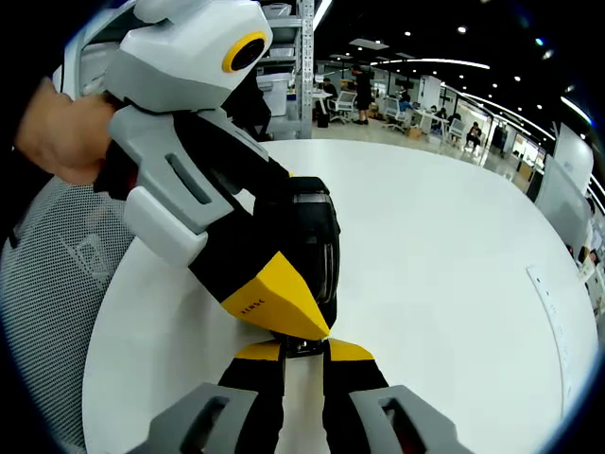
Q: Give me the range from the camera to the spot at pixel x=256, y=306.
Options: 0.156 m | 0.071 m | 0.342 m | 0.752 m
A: 0.071 m
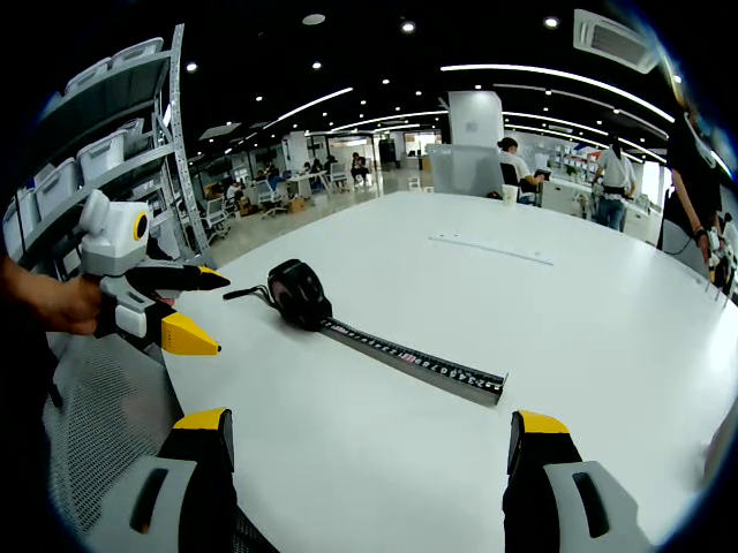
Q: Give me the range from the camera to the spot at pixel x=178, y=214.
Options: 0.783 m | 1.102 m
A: 1.102 m
